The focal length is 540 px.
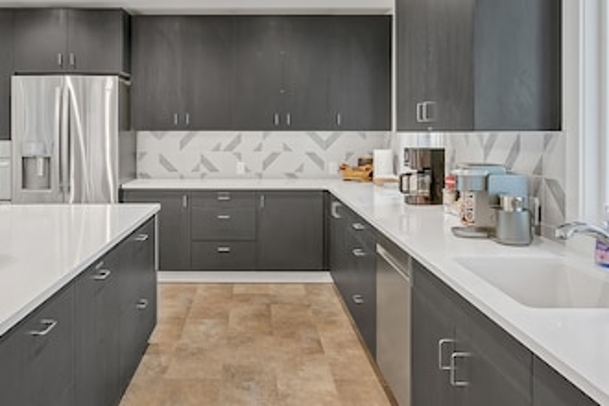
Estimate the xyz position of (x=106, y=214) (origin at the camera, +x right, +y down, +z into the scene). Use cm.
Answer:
(-112, 6, 295)

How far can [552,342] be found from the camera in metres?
1.33

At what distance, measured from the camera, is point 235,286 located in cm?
493

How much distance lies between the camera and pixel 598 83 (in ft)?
7.33

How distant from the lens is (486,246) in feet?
7.80

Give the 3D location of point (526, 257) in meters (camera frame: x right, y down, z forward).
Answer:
(0.84, 0.19, 2.20)

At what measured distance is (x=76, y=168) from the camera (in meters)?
4.69

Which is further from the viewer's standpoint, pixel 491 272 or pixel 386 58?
pixel 386 58

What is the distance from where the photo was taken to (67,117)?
4662mm

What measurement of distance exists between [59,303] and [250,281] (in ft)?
11.0

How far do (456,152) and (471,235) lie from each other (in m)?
1.24

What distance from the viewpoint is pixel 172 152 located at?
5533 mm

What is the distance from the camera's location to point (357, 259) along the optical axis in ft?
12.1

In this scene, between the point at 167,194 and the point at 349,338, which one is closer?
the point at 349,338

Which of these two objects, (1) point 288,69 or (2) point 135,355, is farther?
(1) point 288,69

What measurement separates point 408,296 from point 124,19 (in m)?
3.83

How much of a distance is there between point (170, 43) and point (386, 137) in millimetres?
2384

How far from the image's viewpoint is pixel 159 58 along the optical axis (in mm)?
5050

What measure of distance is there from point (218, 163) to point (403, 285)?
343cm

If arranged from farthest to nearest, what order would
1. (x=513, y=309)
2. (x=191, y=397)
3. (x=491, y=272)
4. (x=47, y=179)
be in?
1. (x=47, y=179)
2. (x=191, y=397)
3. (x=491, y=272)
4. (x=513, y=309)

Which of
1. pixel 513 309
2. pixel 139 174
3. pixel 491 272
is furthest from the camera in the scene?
pixel 139 174

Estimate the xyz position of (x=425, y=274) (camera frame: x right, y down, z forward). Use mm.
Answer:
(464, 266, 2229)

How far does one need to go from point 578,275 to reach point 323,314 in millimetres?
2432
